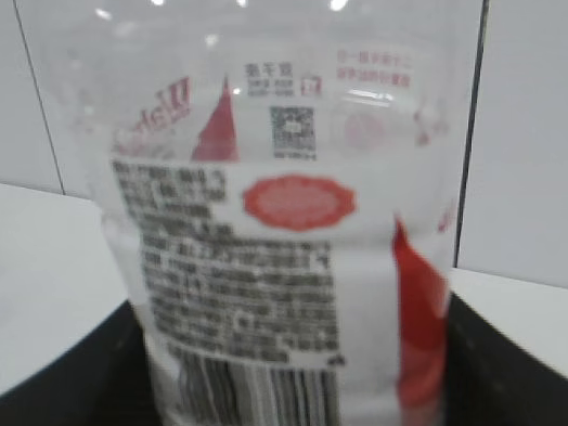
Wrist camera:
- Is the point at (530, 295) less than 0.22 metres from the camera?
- no
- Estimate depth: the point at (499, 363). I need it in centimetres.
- 8.1 centimetres
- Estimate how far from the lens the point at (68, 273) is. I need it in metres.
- 0.421 metres
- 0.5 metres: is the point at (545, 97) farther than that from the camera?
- no
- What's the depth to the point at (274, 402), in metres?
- 0.079 metres
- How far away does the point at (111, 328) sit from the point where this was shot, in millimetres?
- 94 millimetres
